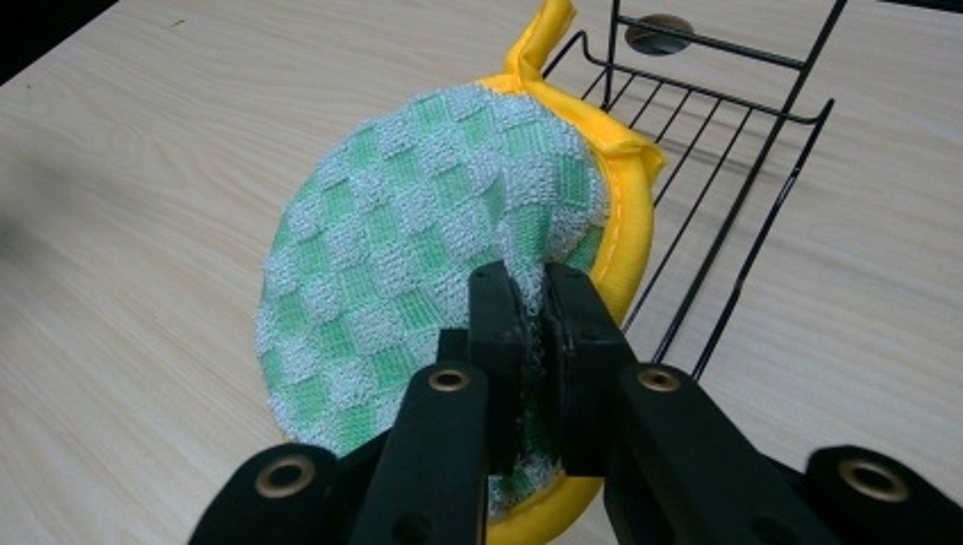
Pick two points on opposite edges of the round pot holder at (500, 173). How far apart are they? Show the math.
Actual size ≈ 12.6 cm
Edges: (259, 355), (631, 132)
Size in pixels = √((631 − 259)² + (355 − 132)²) = 434 px
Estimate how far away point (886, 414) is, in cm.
21.9
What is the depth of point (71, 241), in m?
0.36
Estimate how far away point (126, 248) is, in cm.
34.9
